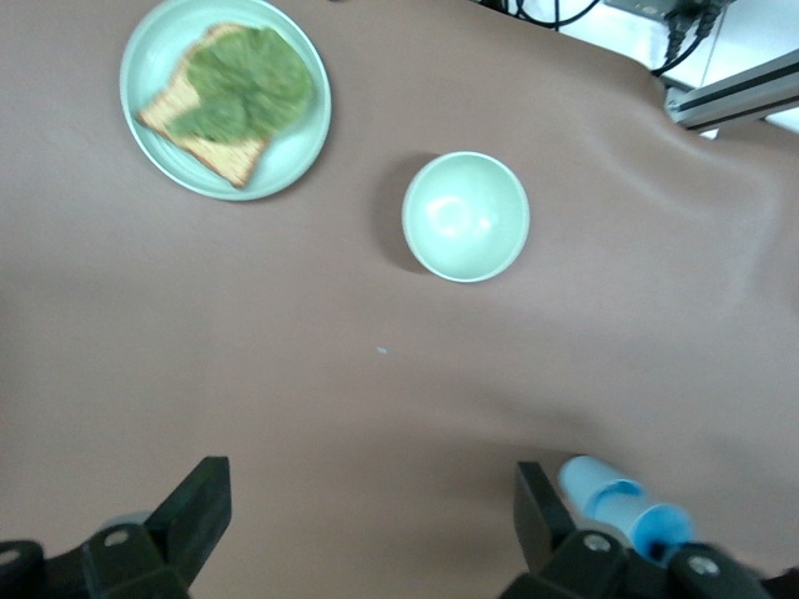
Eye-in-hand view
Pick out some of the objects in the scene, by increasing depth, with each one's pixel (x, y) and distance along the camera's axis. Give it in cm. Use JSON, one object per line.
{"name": "mint green plate", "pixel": [154, 49], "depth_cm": 46.7}
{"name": "green lettuce leaf", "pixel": [249, 82], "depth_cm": 47.0}
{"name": "bread slice", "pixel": [236, 162], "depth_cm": 48.7}
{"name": "light blue cup", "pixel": [599, 492], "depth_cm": 54.0}
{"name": "mint green bowl", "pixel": [466, 217], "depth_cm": 54.7}

